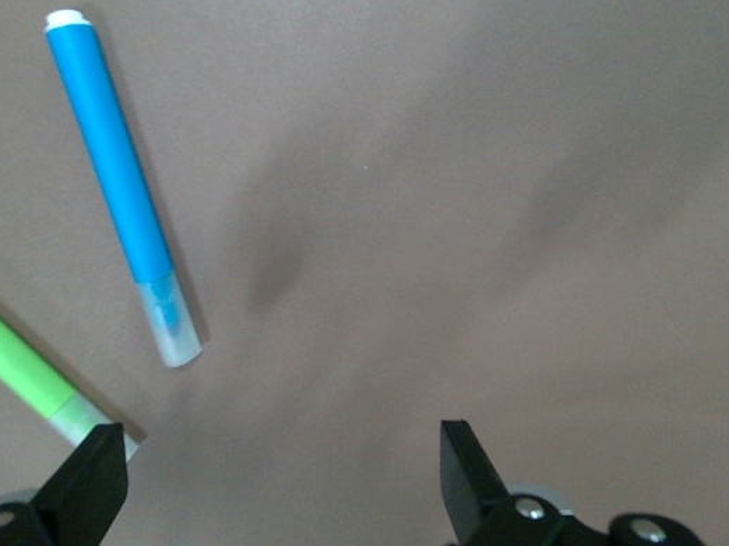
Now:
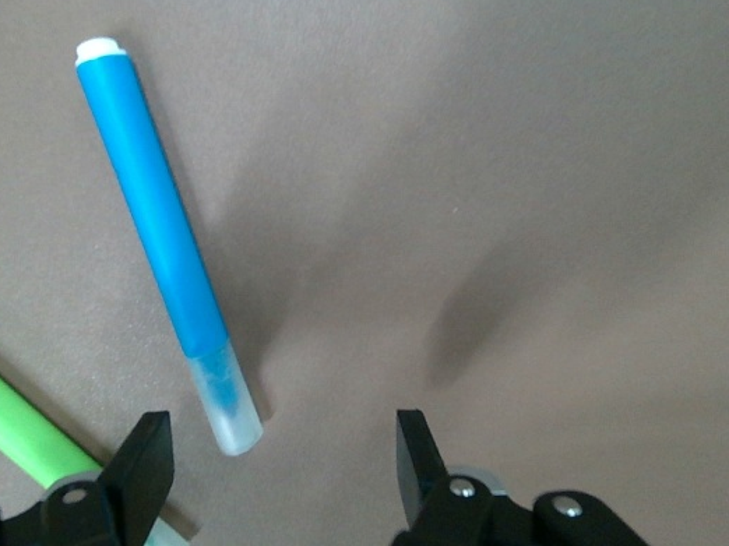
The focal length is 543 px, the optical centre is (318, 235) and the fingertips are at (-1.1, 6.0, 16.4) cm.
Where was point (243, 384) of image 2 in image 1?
[184, 308]
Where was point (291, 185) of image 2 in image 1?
[229, 141]
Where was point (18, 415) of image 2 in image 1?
out of view
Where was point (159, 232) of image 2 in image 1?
[115, 176]
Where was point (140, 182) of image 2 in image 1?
[99, 133]
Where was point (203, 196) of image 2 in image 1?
[154, 148]
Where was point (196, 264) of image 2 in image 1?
[147, 207]
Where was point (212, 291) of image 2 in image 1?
[161, 229]
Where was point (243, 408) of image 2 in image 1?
[184, 327]
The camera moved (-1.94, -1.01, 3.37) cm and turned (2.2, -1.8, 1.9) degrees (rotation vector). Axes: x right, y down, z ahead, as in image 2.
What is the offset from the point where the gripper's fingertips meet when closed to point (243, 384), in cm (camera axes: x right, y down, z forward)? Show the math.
In image 1: (184, 308)
Lens distortion: small
With the camera's turn undone = (184, 308) rotated by (-2.2, 1.8, -1.9) degrees = (204, 333)
Parallax in y = 333 - 384 = -51 px
Pixels from centre = 333 - 235 = 98 px
Depth = (focal length * move down - pixels from centre * move ahead) / parallax = (543 * (-1.01) - 98 * 3.37) / (-51) = (-548.43 - 330.26) / (-51) = -878.69 / (-51) = 17.2 cm
Right of the camera = (x - centre x) * depth / focal length = (243 - 318) * 17.2 / 543 = -2.4 cm
Down from the camera = (y - centre y) * depth / focal length = (384 - 235) * 17.2 / 543 = 4.7 cm
From the fingertips = (right, down, depth) - fingertips = (-2.4, 4.7, 17.2) - (-1.1, 6.0, 16.4) = (-1.3, -1.3, 0.8) cm
Would the fingertips close on that exact spot? maybe
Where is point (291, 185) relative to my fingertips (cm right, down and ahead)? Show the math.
In image 1: (229, 141)
Lens distortion: small
With the camera's turn undone = (229, 141) rotated by (-2.2, 1.8, -1.9) degrees = (244, 165)
Parallax in x = 244 - 291 = -47 px
Pixels from centre = 244 - 318 = -74 px
Depth = (focal length * move right - pixels from centre * move ahead) / parallax = (543 * (-1.94) - (-74) * 3.37) / (-47) = (-1053.42 - (-249.38)) / (-47) = -804.04 / (-47) = 17.1 cm
Right of the camera = (x - centre x) * depth / focal length = (291 - 318) * 17.1 / 543 = -0.9 cm
Down from the camera = (y - centre y) * depth / focal length = (185 - 235) * 17.1 / 543 = -1.6 cm
From the fingertips = (right, down, depth) - fingertips = (-0.9, -1.6, 17.1) - (-1.1, 6.0, 16.4) = (0.2, -7.6, 0.7) cm
Would the fingertips close on that exact spot? no
